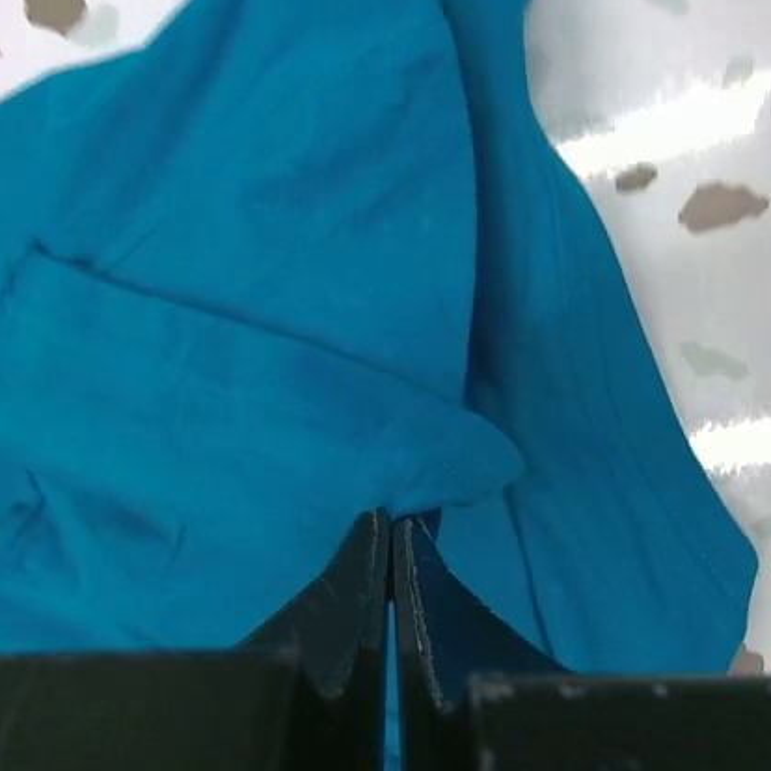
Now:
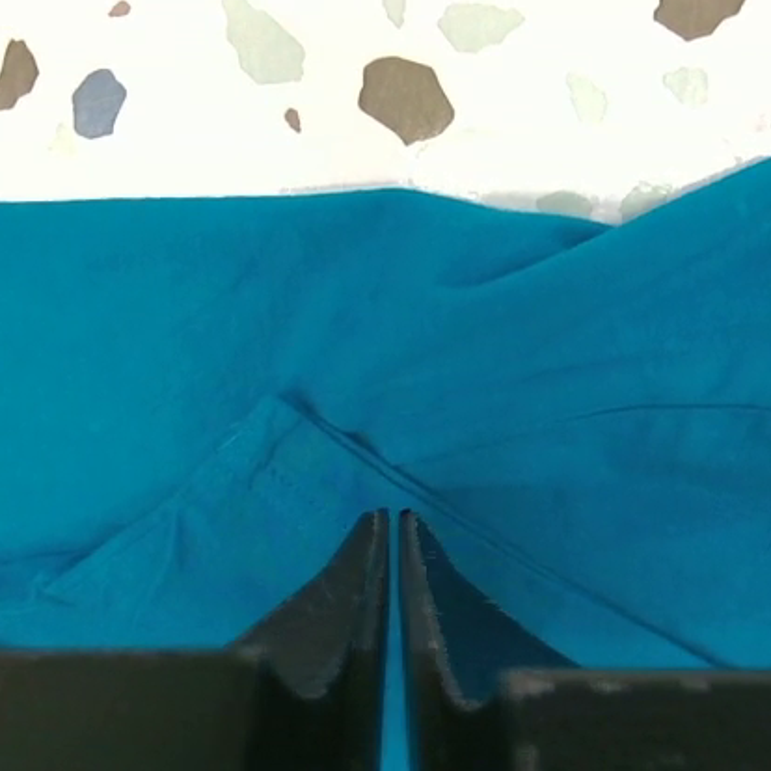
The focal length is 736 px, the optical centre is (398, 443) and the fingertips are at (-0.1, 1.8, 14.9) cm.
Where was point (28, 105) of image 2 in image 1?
out of view
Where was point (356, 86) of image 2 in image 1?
[23, 8]
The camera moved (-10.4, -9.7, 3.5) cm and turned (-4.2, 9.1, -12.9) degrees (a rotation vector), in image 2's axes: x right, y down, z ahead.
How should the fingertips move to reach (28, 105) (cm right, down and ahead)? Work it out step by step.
In image 1: out of view, so can't triangulate
Depth ~ 16.8 cm
Right of the camera ~ -8.6 cm
Down from the camera ~ -7.8 cm
Offset = (right, down, depth) - fingertips = (-8.6, -7.8, 16.8) - (-0.1, 1.8, 14.9) = (-8.5, -9.6, 1.9) cm
Is that point where the fingertips would close? no
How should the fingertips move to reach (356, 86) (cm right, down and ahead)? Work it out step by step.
In image 1: (23, 8)
Lens distortion: small
Corrected for the turn = (23, 8) rotated by (4.2, -9.1, 12.9) degrees = (-29, -214)
Shift in x = -29 - 356 = -385 px
Pixels from centre = -29 - 398 = -427 px
Depth = (focal length * move right - pixels from centre * move ahead) / shift = (736 * (-10.4) - (-427) * 3.5) / (-385) = (-7654.4 - (-1494.5)) / (-385) = -6159.9 / (-385) = 16.0 cm
Right of the camera = (x - centre x) * depth / focal length = (356 - 398) * 16.0 / 736 = -0.9 cm
Down from the camera = (y - centre y) * depth / focal length = (86 - 443) * 16.0 / 736 = -7.8 cm
Offset = (right, down, depth) - fingertips = (-0.9, -7.8, 16.0) - (-0.1, 1.8, 14.9) = (-0.8, -9.6, 1.1) cm
Is that point where the fingertips would close? no
